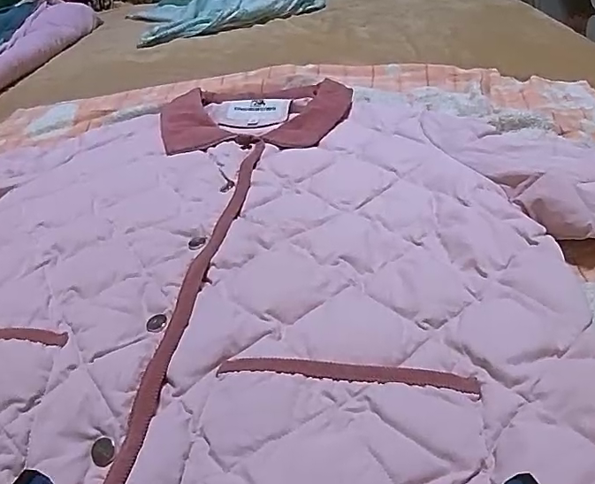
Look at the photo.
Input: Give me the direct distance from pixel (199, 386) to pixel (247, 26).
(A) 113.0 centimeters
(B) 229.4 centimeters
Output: (A) 113.0 centimeters
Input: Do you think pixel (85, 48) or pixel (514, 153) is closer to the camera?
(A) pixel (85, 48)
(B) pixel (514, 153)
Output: (B) pixel (514, 153)
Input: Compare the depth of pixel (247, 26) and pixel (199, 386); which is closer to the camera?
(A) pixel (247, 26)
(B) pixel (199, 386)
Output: (B) pixel (199, 386)
